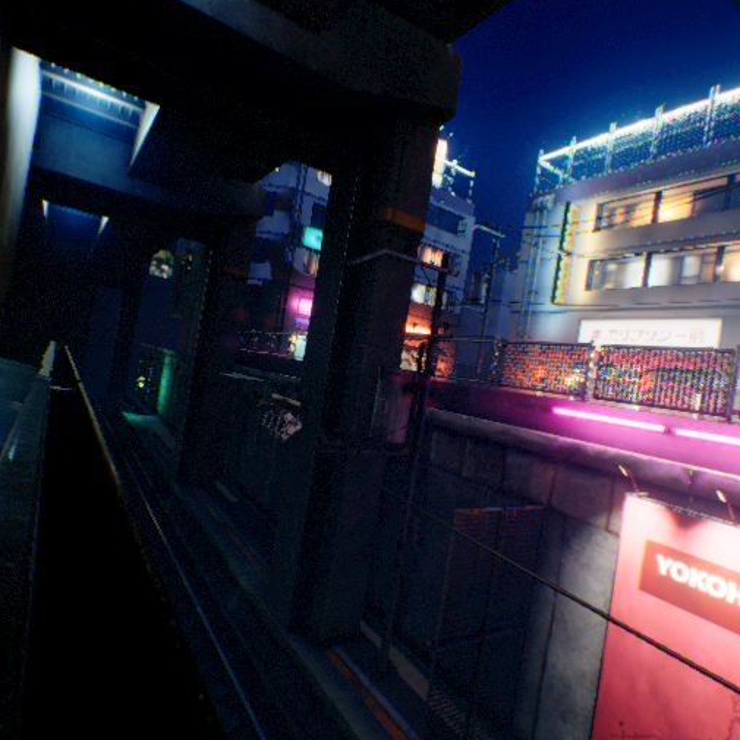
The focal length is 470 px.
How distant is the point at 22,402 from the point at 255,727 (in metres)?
10.2

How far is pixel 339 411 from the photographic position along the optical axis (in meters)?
12.2

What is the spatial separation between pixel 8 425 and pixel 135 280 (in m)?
30.2

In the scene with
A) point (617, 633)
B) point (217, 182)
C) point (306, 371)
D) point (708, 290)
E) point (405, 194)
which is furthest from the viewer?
point (217, 182)

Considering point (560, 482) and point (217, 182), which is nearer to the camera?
point (560, 482)

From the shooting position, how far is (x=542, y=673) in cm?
929

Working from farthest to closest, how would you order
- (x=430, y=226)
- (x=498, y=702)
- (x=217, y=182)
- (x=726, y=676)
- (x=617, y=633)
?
(x=430, y=226) > (x=217, y=182) > (x=498, y=702) > (x=617, y=633) > (x=726, y=676)

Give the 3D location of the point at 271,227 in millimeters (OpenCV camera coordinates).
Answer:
(-6308, -9087, 29510)

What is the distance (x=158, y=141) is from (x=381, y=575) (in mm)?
16155

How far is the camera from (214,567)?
16.7 metres

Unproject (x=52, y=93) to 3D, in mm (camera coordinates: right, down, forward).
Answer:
(-11596, -10099, 16472)

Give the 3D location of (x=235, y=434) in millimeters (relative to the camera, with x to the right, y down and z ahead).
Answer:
(-7333, 3448, 25060)

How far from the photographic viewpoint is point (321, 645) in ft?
38.7

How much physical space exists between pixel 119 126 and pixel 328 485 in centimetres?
1750

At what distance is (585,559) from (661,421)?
2866 mm

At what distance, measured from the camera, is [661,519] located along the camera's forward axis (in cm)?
736

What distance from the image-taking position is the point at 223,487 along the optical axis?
23.9 metres

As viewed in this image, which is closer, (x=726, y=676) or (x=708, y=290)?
(x=726, y=676)

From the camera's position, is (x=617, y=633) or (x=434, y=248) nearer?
(x=617, y=633)

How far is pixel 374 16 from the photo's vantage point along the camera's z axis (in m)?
10.5

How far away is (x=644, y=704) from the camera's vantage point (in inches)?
285

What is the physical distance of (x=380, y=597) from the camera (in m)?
13.5

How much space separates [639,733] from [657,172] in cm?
2300
